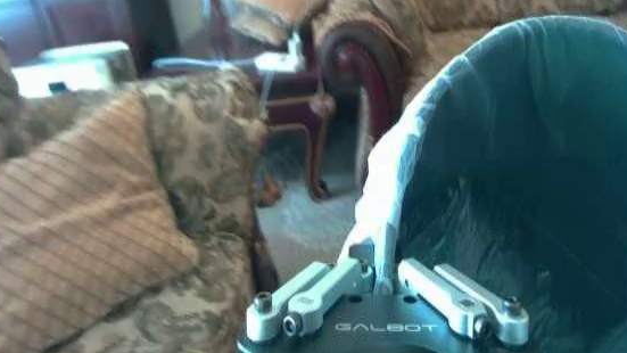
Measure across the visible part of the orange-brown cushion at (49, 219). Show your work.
True size ~ 39.4 cm
Edge pixels: (14, 160), (105, 313)
Size in pixels = sqrt((105 - 14)**2 + (313 - 160)**2) = 178 px
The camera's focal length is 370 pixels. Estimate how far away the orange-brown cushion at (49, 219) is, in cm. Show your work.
Depth = focal length * true size / size in pixels = 370 * 39.4 / 178 = 81.9 cm
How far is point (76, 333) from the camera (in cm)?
70.7
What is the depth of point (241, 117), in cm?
97.3
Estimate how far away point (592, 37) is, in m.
0.20
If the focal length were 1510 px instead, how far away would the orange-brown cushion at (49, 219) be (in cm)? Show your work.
Depth = focal length * true size / size in pixels = 1510 * 39.4 / 178 = 334.2 cm
